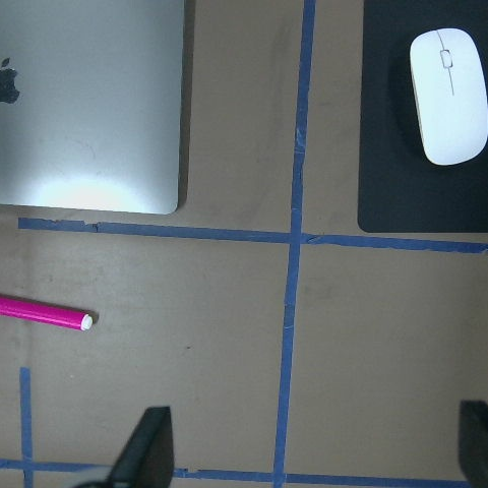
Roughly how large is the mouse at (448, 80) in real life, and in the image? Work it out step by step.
Actual size ~ 11.3 cm
Edge pixels: (440, 29), (461, 162)
Size in the image = sqrt((461 - 440)**2 + (162 - 29)**2) = 135 px
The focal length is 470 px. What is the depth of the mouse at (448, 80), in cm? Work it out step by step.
Distance = focal length * actual size / size in the image = 470 * 11.3 / 135 = 39.3 cm
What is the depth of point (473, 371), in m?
0.454
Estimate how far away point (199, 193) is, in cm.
42.4
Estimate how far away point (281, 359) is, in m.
0.449
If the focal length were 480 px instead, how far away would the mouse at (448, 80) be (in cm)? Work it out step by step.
Distance = focal length * actual size / size in the image = 480 * 11.3 / 135 = 40.2 cm
